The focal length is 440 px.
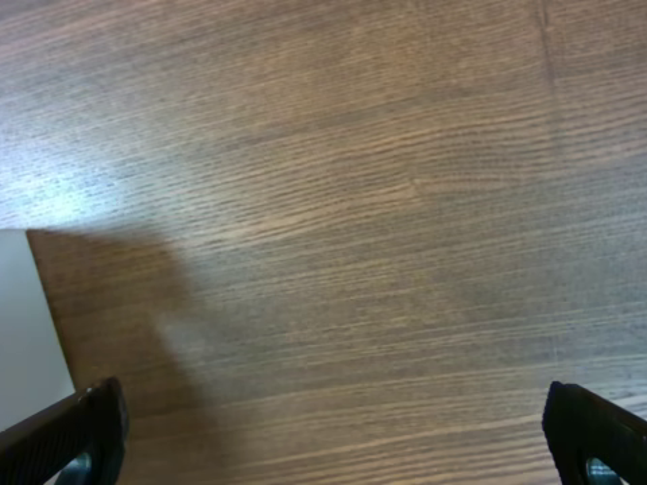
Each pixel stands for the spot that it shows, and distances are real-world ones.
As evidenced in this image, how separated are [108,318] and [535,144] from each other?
248mm

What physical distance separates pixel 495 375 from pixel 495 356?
1.0 cm

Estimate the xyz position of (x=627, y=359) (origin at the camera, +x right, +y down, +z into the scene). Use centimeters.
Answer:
(15.5, 5.9, 21.3)

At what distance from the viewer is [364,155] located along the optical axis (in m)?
0.225

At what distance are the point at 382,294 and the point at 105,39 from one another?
203 millimetres

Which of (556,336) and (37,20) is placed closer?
(556,336)

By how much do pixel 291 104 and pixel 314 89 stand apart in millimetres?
14

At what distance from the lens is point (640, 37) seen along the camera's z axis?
20.1 cm

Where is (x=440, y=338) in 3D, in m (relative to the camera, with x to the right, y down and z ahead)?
(0.061, 0.050, 0.226)

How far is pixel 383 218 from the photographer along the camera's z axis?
0.740ft

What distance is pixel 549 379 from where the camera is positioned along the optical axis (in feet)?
0.719

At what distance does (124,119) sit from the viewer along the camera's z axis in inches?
9.55

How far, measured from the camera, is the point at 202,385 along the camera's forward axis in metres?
0.247

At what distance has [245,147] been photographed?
9.20 inches

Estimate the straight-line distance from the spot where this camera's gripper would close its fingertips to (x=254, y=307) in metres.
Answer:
0.150

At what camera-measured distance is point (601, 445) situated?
74mm

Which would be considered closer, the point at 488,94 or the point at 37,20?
the point at 488,94

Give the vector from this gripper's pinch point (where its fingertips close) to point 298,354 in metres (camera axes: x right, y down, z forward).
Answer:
(-0.018, 0.026, 0.142)

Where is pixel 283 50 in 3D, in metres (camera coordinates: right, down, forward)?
(-0.020, -0.100, 0.227)

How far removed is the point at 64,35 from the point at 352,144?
6.69 inches

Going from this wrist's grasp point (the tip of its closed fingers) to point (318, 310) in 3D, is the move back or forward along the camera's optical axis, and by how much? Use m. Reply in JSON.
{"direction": "forward", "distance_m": 0.139}

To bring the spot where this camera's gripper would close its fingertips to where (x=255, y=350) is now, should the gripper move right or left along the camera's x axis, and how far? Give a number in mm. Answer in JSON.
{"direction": "left", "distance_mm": 42}

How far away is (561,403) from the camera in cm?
8.7

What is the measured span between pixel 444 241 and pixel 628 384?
0.119m
